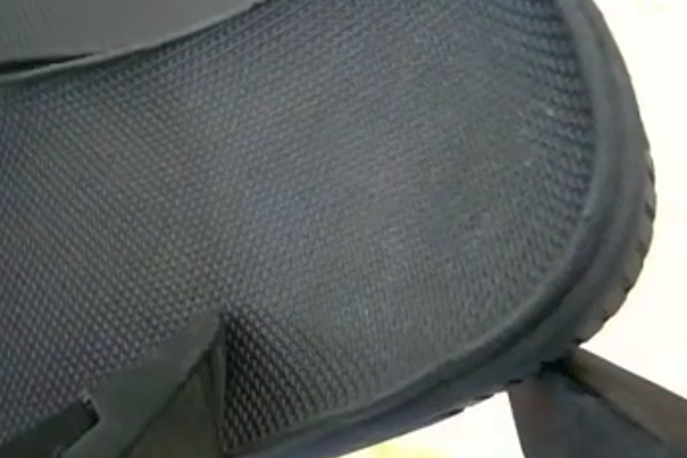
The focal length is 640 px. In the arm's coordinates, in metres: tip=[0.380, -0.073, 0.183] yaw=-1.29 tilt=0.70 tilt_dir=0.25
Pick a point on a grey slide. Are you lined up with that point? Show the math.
Grey slide: pixel (345, 171)
Where the gripper would land if lowered straight down: (367, 348)
Offset right in the image: about -0.004 m
Offset up in the image: about 0.027 m
Image right, in the arm's axes = (cos(yaw), sin(yaw)) = (cos(-1.29), sin(-1.29)) = (0.277, -0.961)
Image up, in the arm's axes = (-sin(yaw), cos(yaw)) = (0.961, 0.277)
Move = offset right * image right + offset up * image up = -0.004 * (0.277, -0.961) + 0.027 * (0.961, 0.277) = (0.025, 0.011) m
Goal = tip + move = (0.380, -0.073) + (0.025, 0.011) = (0.405, -0.062) m
Distance to move = sqrt(0.025^2 + 0.011^2) = 0.027 m
Lined up (within 0.02 m)? 0.027 >= 0.02, so no
